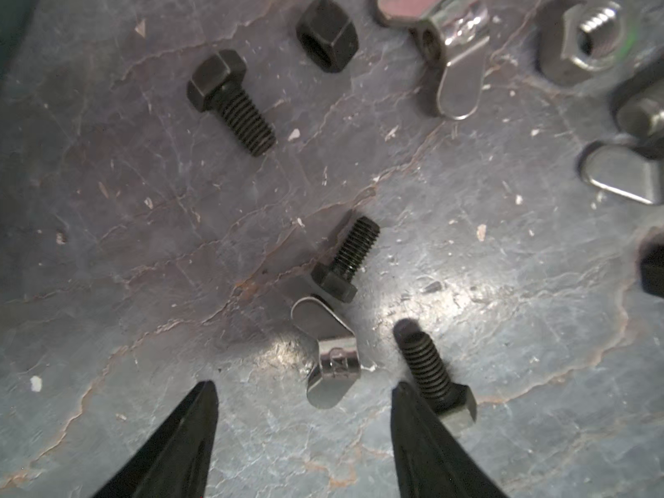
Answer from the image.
Q: Ranked by vertical place in the image, with rank 1 nearest the top edge, which of the silver wing nut located at (x=331, y=366) or the black nut located at (x=327, y=40) has the higher-numbered rank?
A: The silver wing nut.
Q: After turning the picture upside down, would the black nut located at (x=327, y=40) end up nearer the bottom edge than the silver wing nut located at (x=331, y=366)?
A: Yes.
